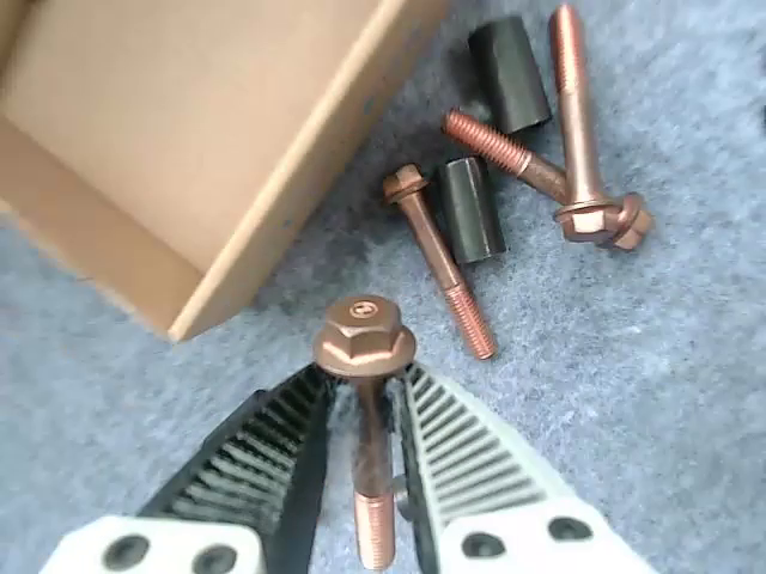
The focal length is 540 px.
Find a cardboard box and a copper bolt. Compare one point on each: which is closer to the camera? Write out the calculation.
Cardboard box: at (176, 132), depth ≈ 20.5 cm
Copper bolt: at (402, 188), depth ≈ 18.3 cm
Compare the depths: 18.3 < 20.5
Closer to the camera: copper bolt
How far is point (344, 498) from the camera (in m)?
0.225
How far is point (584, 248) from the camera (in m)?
0.190
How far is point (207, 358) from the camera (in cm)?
22.4
